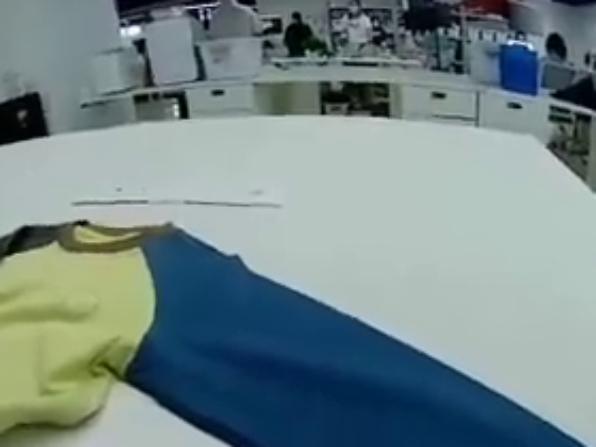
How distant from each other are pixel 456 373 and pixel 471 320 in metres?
0.061

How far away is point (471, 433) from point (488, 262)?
201 mm

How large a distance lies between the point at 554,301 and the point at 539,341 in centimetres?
6.5

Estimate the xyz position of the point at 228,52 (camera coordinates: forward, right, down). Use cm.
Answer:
(234.6, -32.5, -95.4)

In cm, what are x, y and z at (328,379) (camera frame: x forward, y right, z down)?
(23.4, 1.9, 8.3)

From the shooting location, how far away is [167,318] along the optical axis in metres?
0.287

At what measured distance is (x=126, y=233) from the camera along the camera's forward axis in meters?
0.427

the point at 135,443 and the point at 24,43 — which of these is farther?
the point at 24,43

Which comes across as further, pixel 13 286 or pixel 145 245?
pixel 145 245

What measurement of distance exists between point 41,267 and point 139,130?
0.763m

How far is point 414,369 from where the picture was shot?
24.3 centimetres

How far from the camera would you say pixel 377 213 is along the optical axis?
18.53 inches

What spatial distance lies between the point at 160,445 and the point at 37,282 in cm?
22.8

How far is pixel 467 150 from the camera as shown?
2.504ft

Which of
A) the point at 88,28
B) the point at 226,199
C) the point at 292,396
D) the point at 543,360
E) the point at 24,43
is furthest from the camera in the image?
the point at 88,28

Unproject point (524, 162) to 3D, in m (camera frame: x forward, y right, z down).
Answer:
(0.713, 0.400, -0.121)

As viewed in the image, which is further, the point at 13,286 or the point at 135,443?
the point at 13,286

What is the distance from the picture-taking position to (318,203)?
0.503 m

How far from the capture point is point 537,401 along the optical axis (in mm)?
217

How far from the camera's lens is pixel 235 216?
475 mm

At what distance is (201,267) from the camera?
0.355 metres

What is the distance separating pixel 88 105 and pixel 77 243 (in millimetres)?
2580

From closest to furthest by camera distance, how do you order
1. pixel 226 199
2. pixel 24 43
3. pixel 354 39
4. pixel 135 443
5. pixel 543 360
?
pixel 135 443 → pixel 543 360 → pixel 226 199 → pixel 24 43 → pixel 354 39
